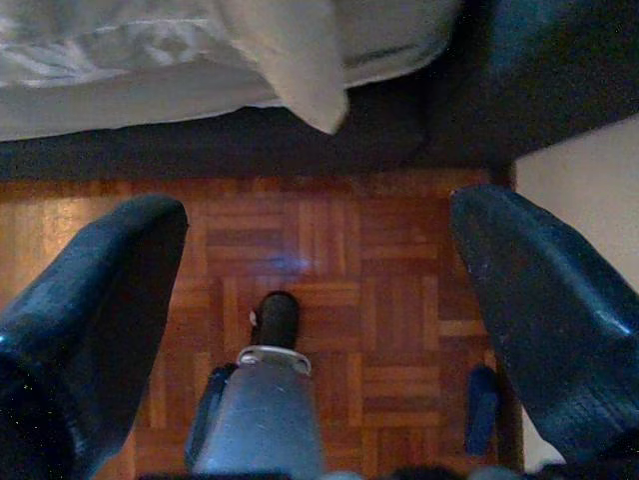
Of pixel (501, 308) and pixel (417, 245), which lies nearer to the camera? pixel (501, 308)
What distance is pixel (570, 337) from the camera at? (in inches) Digits only. 2.5
Measure how far pixel (570, 337) and pixel (417, 245) are from each other. (in inches) Digits only. 26.2
What's the range from the camera to pixel (412, 219)? (in inches) Digits only. 28.1
When you look at this picture and think about how far things are from the camera, which would you say is nearer, pixel (245, 276) or pixel (183, 84)? pixel (183, 84)
What's the range from the camera to pixel (390, 369)? (in inches) Digits only. 28.2
